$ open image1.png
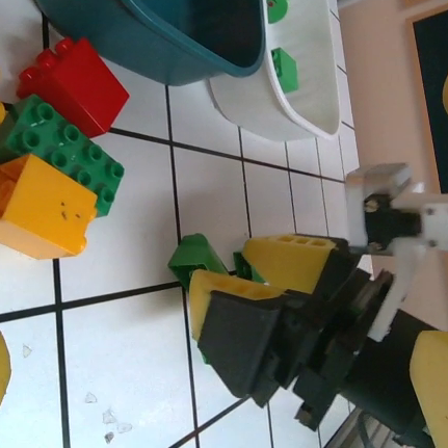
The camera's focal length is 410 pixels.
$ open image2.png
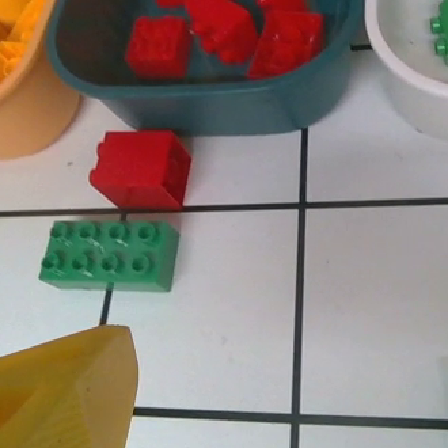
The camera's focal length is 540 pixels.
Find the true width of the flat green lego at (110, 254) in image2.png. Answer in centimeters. 3.3
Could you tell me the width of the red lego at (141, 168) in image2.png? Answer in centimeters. 5.0
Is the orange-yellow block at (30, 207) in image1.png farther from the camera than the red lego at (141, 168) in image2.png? no
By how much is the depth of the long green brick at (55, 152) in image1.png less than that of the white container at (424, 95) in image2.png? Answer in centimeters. 4.1
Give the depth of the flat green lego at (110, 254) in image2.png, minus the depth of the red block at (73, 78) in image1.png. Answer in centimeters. 6.4
